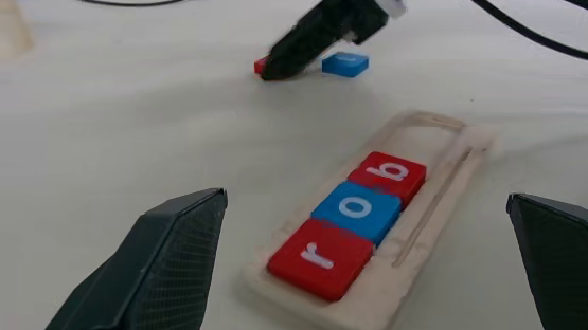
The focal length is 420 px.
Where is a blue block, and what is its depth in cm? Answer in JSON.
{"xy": [346, 65], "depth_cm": 35.9}
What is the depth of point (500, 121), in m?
0.295
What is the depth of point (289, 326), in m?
0.158
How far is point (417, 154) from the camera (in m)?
0.255
